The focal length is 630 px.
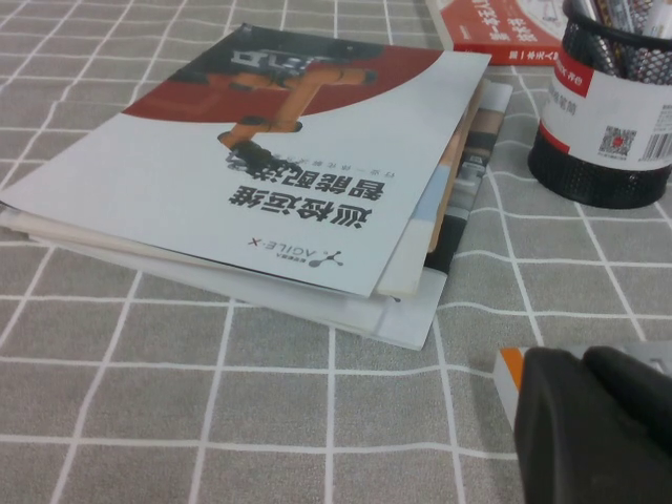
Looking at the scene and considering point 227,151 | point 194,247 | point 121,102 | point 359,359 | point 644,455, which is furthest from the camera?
point 121,102

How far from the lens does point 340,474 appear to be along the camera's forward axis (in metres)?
0.239

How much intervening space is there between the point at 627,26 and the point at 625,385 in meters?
0.330

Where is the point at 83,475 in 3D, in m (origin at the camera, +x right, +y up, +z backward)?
(-0.091, -0.079, -0.237)

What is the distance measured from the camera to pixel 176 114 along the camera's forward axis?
0.426 meters

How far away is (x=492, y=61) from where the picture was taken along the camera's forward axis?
523 millimetres

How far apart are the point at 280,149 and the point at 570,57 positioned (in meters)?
0.171

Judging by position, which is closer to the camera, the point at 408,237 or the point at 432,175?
the point at 408,237

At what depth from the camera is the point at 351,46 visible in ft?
1.685

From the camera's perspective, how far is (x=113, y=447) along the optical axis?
9.69 inches

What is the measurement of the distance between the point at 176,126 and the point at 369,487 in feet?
0.890

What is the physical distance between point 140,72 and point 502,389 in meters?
0.374

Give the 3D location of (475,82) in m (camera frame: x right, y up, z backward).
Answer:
(0.104, 0.128, -0.457)

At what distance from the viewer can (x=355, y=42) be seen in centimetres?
52.0

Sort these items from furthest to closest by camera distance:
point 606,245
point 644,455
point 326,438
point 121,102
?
1. point 121,102
2. point 606,245
3. point 326,438
4. point 644,455

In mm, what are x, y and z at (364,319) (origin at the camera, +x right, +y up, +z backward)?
(16, -27, -294)

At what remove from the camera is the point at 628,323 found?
30.5 cm

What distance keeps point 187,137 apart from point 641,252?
274 mm

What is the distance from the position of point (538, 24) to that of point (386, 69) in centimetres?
17.2

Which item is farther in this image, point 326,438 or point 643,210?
point 643,210

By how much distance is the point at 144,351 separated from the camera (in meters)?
0.283

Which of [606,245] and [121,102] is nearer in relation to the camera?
[606,245]

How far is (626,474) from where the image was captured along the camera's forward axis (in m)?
0.069
